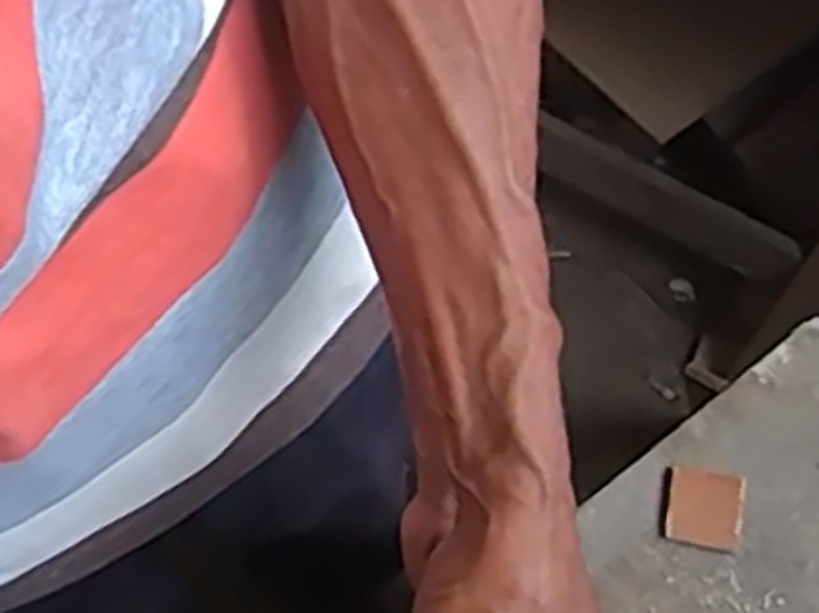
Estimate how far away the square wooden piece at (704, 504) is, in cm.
60.1
